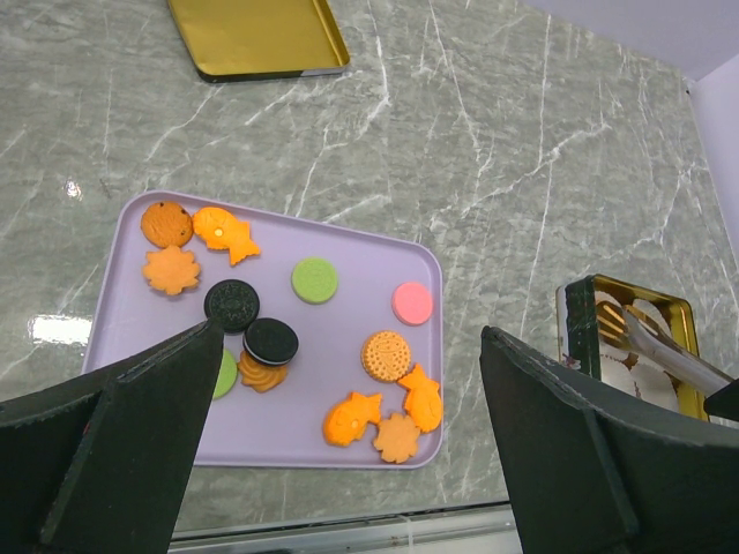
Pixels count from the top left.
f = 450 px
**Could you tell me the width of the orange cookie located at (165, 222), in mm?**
41

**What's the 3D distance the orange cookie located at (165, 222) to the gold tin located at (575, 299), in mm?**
445

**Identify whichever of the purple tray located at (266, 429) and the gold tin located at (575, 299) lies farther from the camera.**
gold tin

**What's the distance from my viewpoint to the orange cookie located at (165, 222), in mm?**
386

